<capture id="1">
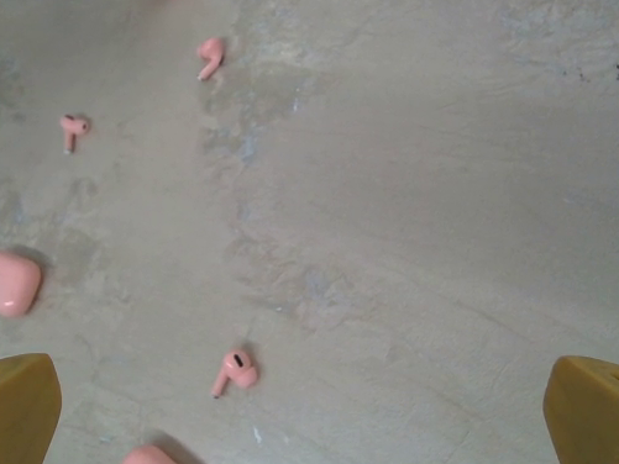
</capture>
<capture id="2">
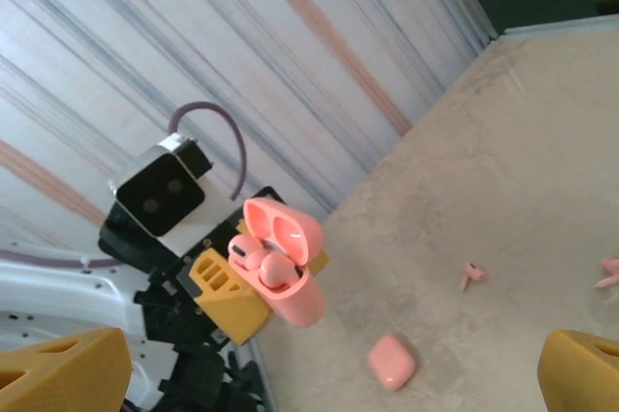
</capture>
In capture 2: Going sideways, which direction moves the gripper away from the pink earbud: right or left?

left

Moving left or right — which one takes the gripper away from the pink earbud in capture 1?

right

